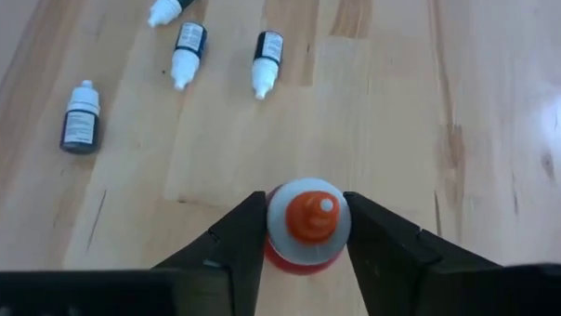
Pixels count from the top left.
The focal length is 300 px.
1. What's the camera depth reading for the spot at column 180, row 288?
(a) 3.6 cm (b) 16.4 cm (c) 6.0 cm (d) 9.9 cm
(a)
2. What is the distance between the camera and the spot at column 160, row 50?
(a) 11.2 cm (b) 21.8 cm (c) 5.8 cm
(b)
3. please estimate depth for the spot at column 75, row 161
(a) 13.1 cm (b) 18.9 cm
(b)
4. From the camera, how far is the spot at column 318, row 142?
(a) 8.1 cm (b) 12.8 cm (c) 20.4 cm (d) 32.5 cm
(c)
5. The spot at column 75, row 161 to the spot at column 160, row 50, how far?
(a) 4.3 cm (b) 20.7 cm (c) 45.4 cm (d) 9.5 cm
(d)
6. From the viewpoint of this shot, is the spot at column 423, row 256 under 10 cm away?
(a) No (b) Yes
(b)
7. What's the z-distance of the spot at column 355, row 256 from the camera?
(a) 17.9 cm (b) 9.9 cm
(b)
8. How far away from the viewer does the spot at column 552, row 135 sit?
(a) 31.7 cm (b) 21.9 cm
(b)
